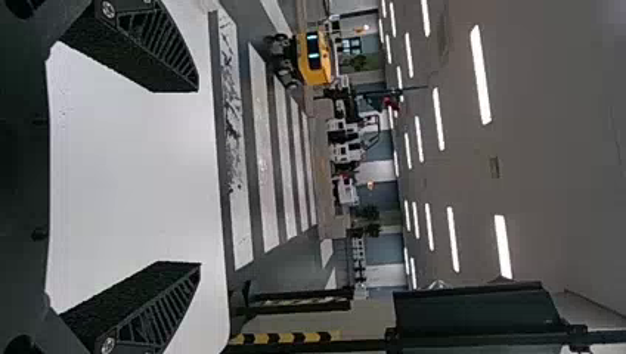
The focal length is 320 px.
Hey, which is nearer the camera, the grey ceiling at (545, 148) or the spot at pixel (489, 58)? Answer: The grey ceiling at (545, 148)
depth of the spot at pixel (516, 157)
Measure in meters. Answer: Roughly 3.41 m
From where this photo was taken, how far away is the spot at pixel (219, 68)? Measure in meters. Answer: Roughly 2.64 m
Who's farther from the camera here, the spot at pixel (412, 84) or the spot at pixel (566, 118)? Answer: The spot at pixel (412, 84)
